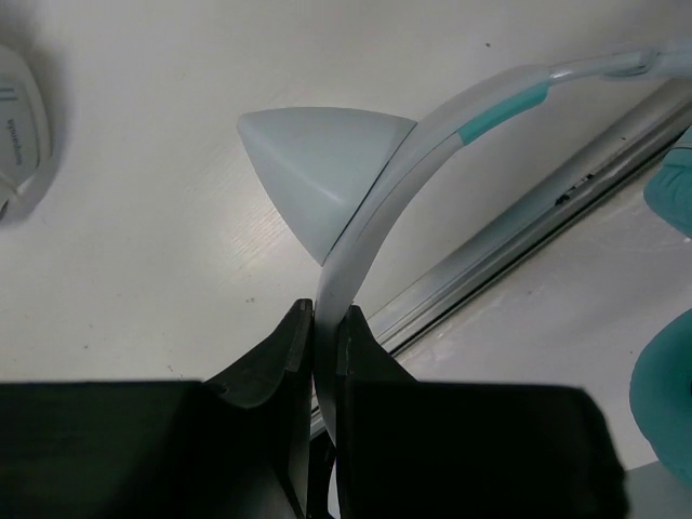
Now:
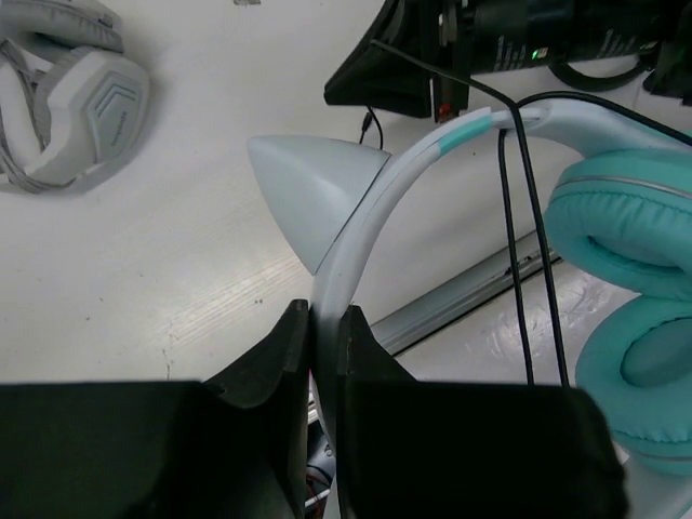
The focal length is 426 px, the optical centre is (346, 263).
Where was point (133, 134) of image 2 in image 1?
[41, 138]
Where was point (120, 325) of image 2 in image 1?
[118, 349]
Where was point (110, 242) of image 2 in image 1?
[75, 266]
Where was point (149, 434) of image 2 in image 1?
on the gripper
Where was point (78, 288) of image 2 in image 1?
[64, 319]
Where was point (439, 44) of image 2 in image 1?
out of view
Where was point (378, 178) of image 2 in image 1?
moved
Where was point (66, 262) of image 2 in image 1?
[42, 295]
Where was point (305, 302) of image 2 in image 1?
on the gripper
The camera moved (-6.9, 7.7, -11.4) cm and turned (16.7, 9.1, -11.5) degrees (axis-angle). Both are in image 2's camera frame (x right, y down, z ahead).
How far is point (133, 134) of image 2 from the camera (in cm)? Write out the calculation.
Same point in image 1: (41, 138)
Lens distortion: small
Corrected for the turn = (41, 138) rotated by (-16.7, -9.1, 11.5) degrees = (-27, 189)
Shift in x = -27 - 133 = -160 px
Pixels from centre = -27 - 346 = -373 px
Depth = (focal length × move right - pixels from centre × move ahead) / shift = (426 × (-6.9) - (-373) × (-11.4)) / (-160) = (-2939.4 - 4252.2) / (-160) = -7191.6 / (-160) = 44.9 cm
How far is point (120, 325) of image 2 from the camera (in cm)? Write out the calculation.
Same point in image 1: (118, 349)
Lens distortion: small
Corrected for the turn = (118, 349) rotated by (-16.7, -9.1, 11.5) degrees = (-38, 441)
Shift in x = -38 - 120 = -158 px
Pixels from centre = -38 - 346 = -384 px
Depth = (focal length × move right - pixels from centre × move ahead) / shift = (426 × (-6.9) - (-384) × (-11.4)) / (-158) = (-2939.4 - 4377.6) / (-158) = -7317 / (-158) = 46.3 cm
